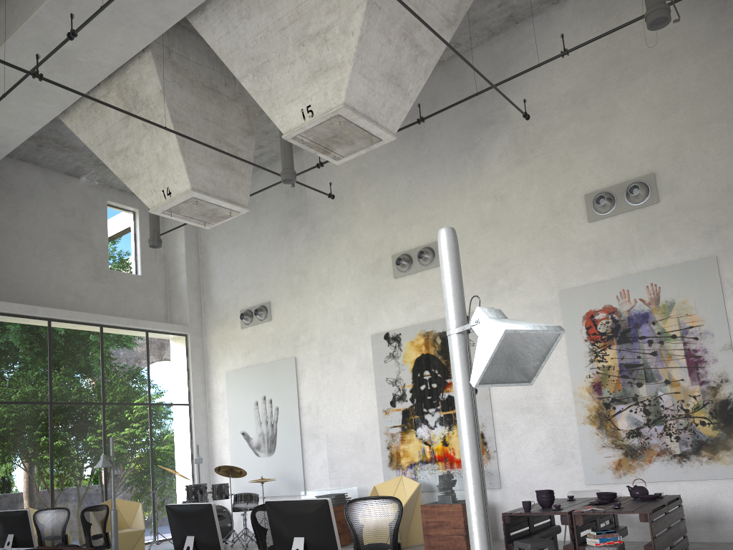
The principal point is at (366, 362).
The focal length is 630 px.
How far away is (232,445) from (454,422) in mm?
6341

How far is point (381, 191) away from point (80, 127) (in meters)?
5.45

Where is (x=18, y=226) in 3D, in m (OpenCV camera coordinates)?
(-7.46, -2.91, 13.46)

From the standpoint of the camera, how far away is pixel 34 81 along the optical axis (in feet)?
32.4

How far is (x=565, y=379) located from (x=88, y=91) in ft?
29.5

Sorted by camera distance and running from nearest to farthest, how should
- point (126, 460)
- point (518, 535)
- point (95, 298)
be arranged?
point (518, 535), point (95, 298), point (126, 460)

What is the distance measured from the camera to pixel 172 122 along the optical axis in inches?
377

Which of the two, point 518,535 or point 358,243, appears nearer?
point 518,535

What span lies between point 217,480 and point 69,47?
31.8 feet

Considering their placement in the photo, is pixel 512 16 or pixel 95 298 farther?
pixel 95 298

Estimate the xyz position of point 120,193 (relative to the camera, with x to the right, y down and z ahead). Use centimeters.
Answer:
(-611, -419, 1561)

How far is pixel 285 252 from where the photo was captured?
14393 millimetres

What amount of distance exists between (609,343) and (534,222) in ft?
7.76

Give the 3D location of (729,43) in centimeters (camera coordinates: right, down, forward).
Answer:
(504, -443, 873)

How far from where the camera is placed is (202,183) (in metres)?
9.85

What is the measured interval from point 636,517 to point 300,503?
6145mm

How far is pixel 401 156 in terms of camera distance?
12.0 metres

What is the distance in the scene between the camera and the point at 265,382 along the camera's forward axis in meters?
14.5

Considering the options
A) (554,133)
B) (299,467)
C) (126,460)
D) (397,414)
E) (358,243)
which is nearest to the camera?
(554,133)

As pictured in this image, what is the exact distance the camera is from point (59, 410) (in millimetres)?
30556

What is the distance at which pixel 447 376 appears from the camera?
1109cm

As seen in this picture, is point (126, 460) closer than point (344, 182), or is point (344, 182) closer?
point (344, 182)

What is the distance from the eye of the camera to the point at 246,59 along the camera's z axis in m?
8.61
